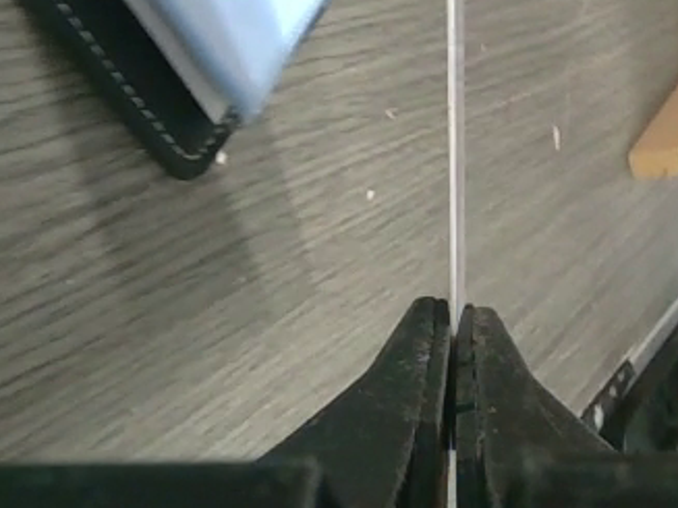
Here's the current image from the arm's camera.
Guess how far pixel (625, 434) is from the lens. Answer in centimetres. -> 32.2
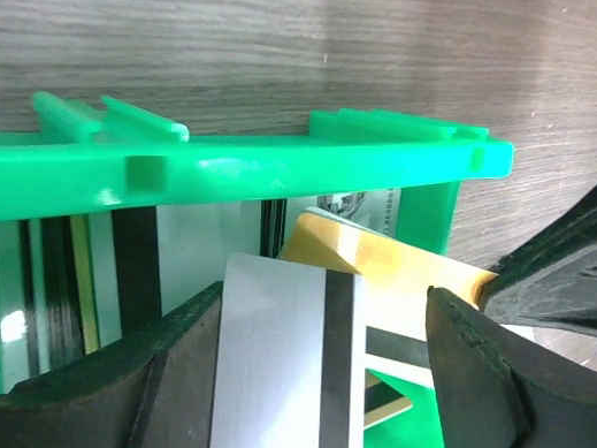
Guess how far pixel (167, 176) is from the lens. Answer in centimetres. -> 8.6
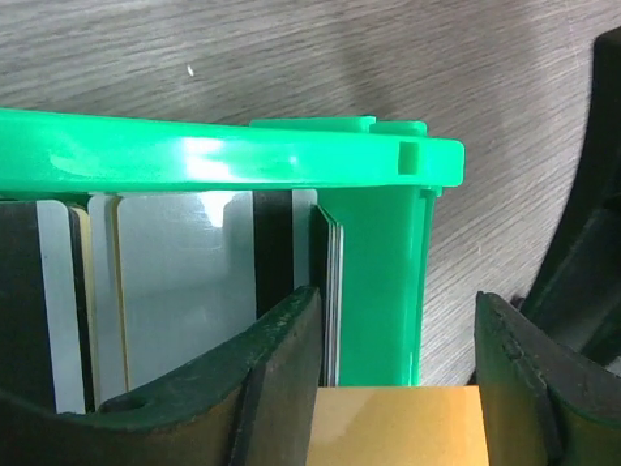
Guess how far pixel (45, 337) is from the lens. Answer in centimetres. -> 14.1
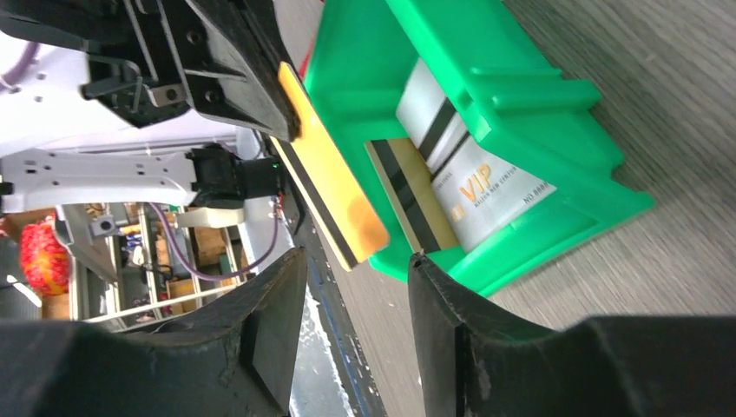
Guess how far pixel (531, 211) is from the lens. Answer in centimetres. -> 15.6
